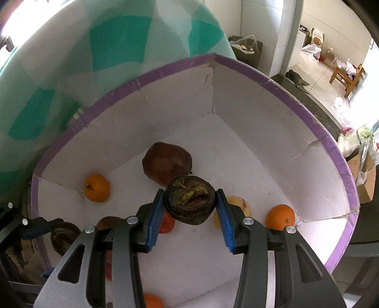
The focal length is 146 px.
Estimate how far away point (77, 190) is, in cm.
19.1
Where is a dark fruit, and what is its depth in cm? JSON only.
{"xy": [191, 199], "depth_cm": 10.3}
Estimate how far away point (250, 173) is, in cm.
19.6
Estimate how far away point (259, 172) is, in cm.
19.4
